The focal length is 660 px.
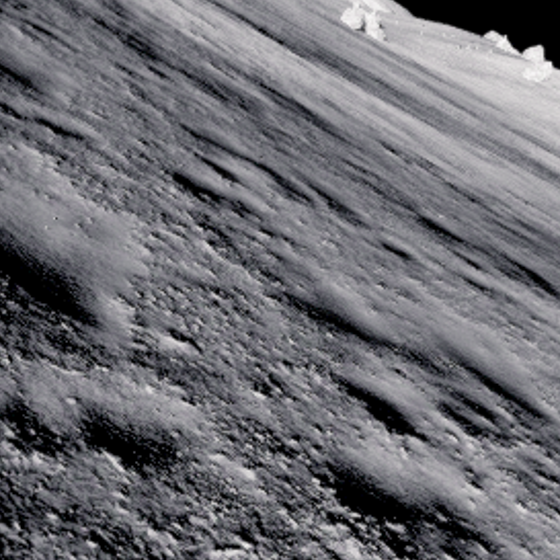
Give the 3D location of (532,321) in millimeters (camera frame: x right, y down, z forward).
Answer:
(3264, 549, 8368)

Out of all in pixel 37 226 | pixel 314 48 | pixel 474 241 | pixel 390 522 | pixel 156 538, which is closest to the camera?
pixel 156 538

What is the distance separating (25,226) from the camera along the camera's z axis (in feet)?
13.9

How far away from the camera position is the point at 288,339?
182 inches

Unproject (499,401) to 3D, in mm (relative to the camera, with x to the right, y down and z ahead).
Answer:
(1892, 1051, 5518)

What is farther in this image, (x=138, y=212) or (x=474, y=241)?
(x=474, y=241)

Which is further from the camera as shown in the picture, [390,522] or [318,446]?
[318,446]

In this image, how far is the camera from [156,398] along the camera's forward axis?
10.8 ft

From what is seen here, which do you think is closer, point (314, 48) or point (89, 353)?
point (89, 353)

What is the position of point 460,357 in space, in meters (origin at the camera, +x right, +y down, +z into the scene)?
(1.68, 0.74, 6.00)

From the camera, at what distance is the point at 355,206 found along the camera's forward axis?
368 inches

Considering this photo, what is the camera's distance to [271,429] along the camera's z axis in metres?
3.52

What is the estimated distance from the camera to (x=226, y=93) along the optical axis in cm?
1229

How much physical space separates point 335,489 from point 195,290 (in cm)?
185

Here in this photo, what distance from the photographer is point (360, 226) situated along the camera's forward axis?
847 cm

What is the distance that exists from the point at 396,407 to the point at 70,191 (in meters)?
2.90

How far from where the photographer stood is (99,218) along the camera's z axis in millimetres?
4893

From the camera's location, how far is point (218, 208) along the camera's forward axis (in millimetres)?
6435

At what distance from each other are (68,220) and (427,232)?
21.5 feet

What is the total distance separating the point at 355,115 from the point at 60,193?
48.1 feet

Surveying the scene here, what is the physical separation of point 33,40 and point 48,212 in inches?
202

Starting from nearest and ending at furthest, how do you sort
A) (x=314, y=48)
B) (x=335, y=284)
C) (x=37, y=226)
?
1. (x=37, y=226)
2. (x=335, y=284)
3. (x=314, y=48)

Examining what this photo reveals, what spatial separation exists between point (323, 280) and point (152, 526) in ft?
12.4
